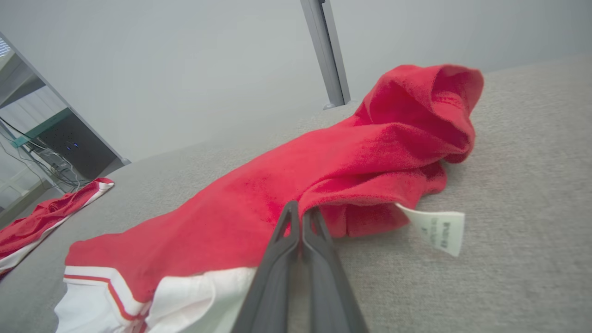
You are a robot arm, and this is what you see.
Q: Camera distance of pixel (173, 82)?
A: It's about 71.5 centimetres away.
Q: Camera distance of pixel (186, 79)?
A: It's about 69.6 centimetres away.
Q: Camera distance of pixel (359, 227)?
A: It's about 14.3 centimetres away.
